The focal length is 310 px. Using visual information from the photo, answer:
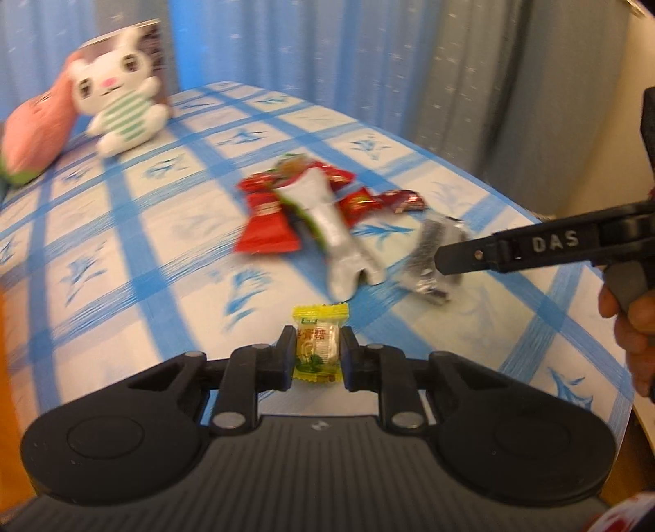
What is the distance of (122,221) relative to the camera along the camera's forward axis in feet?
0.840

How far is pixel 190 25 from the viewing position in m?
0.511

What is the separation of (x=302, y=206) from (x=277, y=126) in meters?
0.235

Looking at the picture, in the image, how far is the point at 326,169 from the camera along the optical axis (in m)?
0.277

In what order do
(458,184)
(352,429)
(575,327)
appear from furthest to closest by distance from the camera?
(458,184) → (575,327) → (352,429)

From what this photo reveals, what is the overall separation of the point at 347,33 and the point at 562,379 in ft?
2.771

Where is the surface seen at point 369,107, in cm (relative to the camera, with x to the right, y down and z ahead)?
(15.9, -48.2, 87.7)

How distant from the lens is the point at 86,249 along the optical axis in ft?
0.754

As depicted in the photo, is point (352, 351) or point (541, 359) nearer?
point (352, 351)

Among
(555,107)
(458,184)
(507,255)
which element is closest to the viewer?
(507,255)

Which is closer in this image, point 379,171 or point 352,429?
point 352,429

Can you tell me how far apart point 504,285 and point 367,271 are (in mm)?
119

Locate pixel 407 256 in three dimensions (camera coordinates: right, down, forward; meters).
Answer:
(0.071, -0.002, 0.238)

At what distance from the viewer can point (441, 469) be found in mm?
44

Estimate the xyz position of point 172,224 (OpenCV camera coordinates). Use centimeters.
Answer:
(-13.4, -3.1, 25.5)

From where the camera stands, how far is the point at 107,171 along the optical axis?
0.324 meters

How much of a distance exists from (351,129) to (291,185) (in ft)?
0.714

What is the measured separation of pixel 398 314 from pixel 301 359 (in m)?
0.094

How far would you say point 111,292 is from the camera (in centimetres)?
20.1

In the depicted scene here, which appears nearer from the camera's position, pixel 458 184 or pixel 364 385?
pixel 364 385

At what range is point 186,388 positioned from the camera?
0.238 ft

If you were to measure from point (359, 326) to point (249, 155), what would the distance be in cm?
24.5

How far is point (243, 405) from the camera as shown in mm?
66
